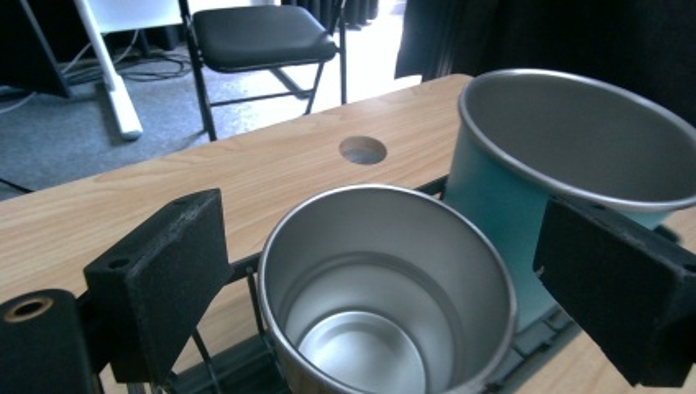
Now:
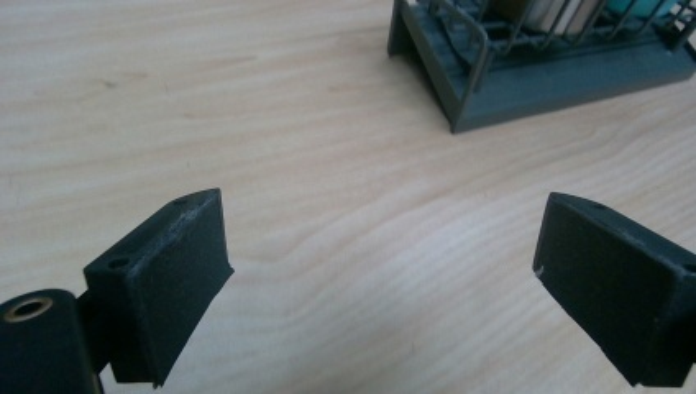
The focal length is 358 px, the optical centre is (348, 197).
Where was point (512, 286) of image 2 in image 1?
out of view
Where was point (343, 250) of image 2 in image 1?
out of view
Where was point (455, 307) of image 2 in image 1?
out of view
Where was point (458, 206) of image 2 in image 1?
out of view
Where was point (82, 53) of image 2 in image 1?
out of view
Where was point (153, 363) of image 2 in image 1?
on the gripper
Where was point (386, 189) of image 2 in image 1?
out of view
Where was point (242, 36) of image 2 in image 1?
out of view
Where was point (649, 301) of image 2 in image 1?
on the gripper
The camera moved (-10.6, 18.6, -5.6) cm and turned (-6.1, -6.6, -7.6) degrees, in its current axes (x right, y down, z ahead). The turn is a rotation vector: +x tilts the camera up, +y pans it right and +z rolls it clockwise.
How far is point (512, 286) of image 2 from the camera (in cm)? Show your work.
Match in image 1: out of view, so can't triangulate
Estimated depth ≈ 15.7 cm
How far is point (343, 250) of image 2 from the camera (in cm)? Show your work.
Match in image 1: out of view, so can't triangulate
Estimated depth ≈ 16.1 cm
